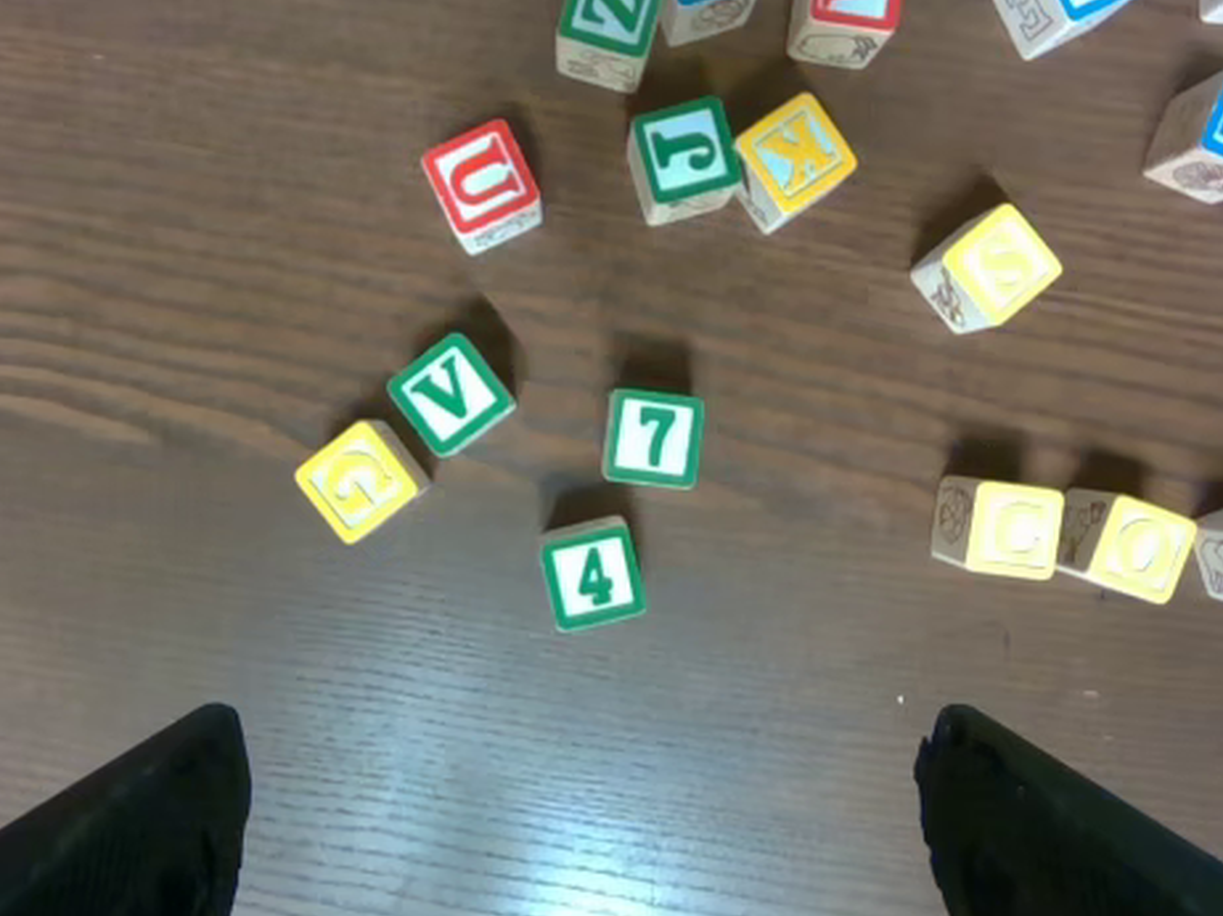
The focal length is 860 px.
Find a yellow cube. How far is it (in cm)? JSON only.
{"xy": [363, 477], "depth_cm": 28.0}
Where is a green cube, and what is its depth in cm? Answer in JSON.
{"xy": [451, 395], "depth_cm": 27.9}
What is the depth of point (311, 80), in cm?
30.6
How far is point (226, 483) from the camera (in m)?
0.310
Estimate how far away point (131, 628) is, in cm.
31.1
